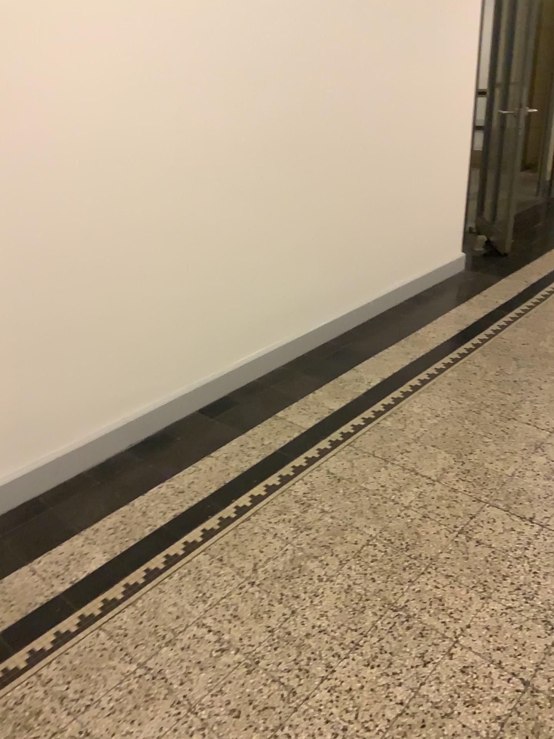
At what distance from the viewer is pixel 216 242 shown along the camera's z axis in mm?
2770

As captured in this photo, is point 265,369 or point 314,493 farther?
point 265,369

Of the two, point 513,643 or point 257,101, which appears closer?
point 513,643

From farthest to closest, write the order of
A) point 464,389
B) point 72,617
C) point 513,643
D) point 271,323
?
point 271,323
point 464,389
point 72,617
point 513,643

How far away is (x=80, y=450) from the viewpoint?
2.48m

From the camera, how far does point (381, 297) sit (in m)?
3.88

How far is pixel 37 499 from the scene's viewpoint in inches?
91.7

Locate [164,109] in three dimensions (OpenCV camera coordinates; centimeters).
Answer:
(-43, -97, 237)

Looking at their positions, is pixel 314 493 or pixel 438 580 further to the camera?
pixel 314 493

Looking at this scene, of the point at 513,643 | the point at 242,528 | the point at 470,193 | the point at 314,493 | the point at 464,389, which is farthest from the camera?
the point at 470,193

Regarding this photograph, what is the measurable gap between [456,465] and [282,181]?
1544 millimetres

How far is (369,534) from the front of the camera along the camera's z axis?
2.07 metres

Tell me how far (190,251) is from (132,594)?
143cm

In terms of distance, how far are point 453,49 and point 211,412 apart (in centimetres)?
268

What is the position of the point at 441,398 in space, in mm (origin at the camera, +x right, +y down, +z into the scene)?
(782, 174, 2910)

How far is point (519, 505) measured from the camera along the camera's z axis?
2.15 meters

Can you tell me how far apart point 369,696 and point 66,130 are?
6.46 feet

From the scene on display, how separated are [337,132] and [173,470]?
190 centimetres

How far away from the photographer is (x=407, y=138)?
3635mm

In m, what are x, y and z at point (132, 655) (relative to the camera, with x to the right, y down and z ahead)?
(-0.39, 0.80, 1.69)

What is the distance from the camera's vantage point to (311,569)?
6.36 feet

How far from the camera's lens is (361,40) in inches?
122

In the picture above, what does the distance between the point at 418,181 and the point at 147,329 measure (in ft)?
7.04
